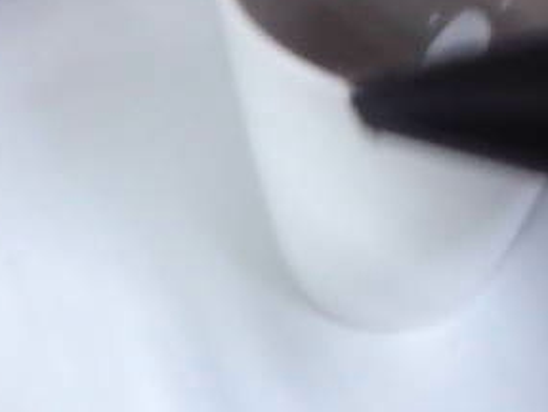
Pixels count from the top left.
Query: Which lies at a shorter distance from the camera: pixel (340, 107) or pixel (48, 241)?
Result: Pixel (340, 107) sits closer.
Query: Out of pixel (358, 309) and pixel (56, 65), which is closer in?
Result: Pixel (358, 309) is the nearer one.
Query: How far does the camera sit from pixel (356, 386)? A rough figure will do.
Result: Approximately 25 centimetres.
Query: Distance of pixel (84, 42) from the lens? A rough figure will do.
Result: About 32 centimetres.
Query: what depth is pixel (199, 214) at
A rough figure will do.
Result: That's 28 centimetres.
